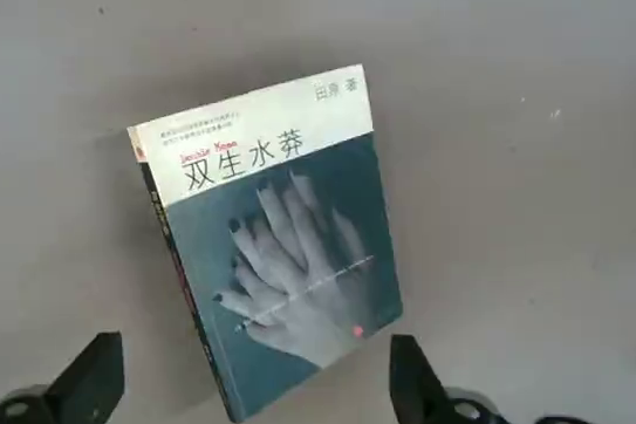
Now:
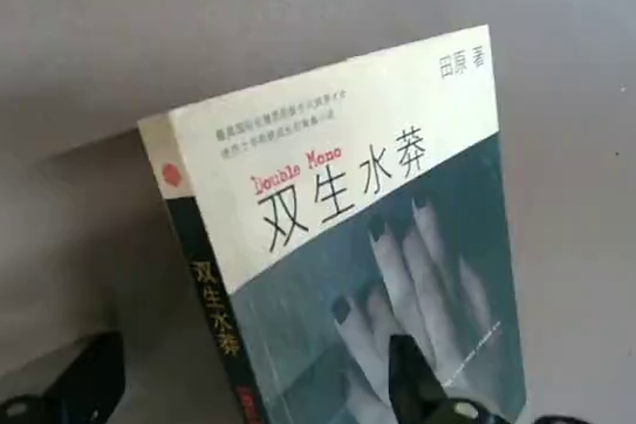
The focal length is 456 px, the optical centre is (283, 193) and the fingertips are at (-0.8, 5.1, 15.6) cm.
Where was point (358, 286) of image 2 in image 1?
[247, 214]
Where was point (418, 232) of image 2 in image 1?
[295, 190]
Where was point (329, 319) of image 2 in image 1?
[226, 228]
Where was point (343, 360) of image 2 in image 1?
[234, 251]
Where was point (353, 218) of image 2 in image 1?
[244, 178]
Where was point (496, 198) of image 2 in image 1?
[370, 174]
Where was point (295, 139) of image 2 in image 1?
[207, 137]
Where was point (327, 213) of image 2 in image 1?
[226, 174]
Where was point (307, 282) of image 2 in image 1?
[212, 208]
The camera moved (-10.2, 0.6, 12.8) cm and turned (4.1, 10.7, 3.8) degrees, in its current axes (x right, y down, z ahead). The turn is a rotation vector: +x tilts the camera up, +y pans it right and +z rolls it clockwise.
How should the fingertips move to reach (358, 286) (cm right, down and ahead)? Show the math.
Match in image 1: (247, 214)
Lens distortion: small
With the camera's turn undone = (247, 214) rotated by (-4.1, -10.7, -3.8) degrees = (161, 254)
Parallax in x = 161 - 358 = -197 px
Pixels from centre = 161 - 283 = -122 px
Depth = (focal length · move right - pixels from centre · move ahead) / parallax = (456 · (-10.2) - (-122) · 12.8) / (-197) = (-4651.2 - (-1561.6)) / (-197) = -3089.6 / (-197) = 15.7 cm
Right of the camera = (x - centre x) · depth / focal length = (358 - 283) · 15.7 / 456 = 2.6 cm
Down from the camera = (y - centre y) · depth / focal length = (286 - 193) · 15.7 / 456 = 3.2 cm
From the fingertips = (right, down, depth) - fingertips = (2.6, 3.2, 15.7) - (-0.8, 5.1, 15.6) = (3.4, -1.9, 0.1) cm
Between the fingers? no
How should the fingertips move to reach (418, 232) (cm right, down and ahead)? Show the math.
Match in image 1: (295, 190)
Lens distortion: small
With the camera's turn undone = (295, 190) rotated by (-4.1, -10.7, -3.8) degrees = (210, 225)
Parallax in x = 210 - 418 = -208 px
Pixels from centre = 210 - 283 = -73 px
Depth = (focal length · move right - pixels from centre · move ahead) / parallax = (456 · (-10.2) - (-73) · 12.8) / (-208) = (-4651.2 - (-934.4)) / (-208) = -3716.8 / (-208) = 17.9 cm
Right of the camera = (x - centre x) · depth / focal length = (418 - 283) · 17.9 / 456 = 5.3 cm
Down from the camera = (y - centre y) · depth / focal length = (232 - 193) · 17.9 / 456 = 1.5 cm
From the fingertips = (right, down, depth) - fingertips = (5.3, 1.5, 17.9) - (-0.8, 5.1, 15.6) = (6.1, -3.6, 2.3) cm
Between the fingers? no
